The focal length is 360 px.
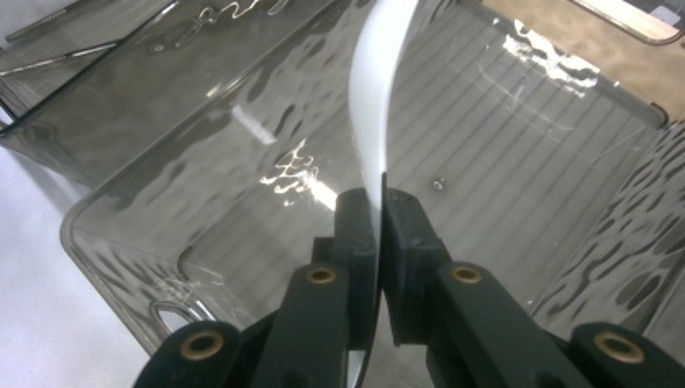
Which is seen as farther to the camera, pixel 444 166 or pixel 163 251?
pixel 444 166

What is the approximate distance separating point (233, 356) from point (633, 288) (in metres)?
0.124

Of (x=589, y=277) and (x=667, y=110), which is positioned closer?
(x=589, y=277)

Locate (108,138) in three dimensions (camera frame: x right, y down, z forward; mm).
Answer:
(-105, -25, 160)

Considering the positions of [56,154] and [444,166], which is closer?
[56,154]

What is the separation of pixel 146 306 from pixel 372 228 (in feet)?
0.285

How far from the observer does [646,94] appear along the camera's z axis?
0.209 m

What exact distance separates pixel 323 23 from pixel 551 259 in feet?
0.521

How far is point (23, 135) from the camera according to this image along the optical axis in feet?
0.430

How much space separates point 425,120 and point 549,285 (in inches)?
4.30

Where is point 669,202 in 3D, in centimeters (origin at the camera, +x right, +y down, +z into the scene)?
(12.8, 0.3, 13.9)

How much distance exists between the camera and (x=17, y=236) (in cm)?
19.2

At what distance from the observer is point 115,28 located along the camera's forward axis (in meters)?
0.239

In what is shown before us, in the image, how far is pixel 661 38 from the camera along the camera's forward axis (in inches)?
7.37

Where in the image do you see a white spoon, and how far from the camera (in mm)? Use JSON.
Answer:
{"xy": [376, 112], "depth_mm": 94}

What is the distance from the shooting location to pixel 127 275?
124 mm

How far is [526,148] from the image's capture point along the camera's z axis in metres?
0.203

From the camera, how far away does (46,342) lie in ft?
0.568
